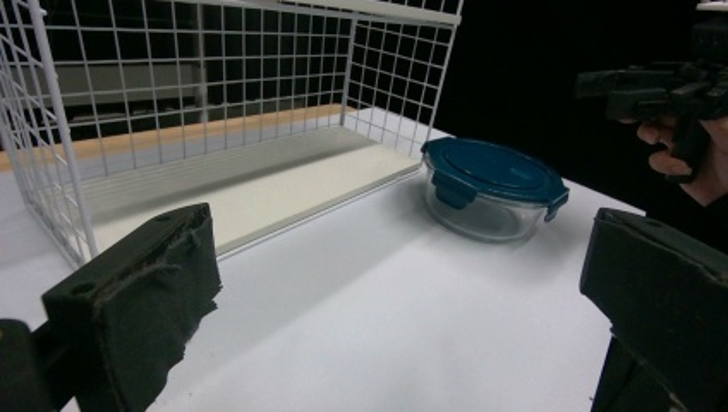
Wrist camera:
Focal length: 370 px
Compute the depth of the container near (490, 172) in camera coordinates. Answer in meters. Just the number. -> 0.380
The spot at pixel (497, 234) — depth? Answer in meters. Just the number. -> 0.392
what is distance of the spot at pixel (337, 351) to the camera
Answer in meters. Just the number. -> 0.245
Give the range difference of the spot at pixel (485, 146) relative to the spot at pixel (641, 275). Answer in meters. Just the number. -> 0.373
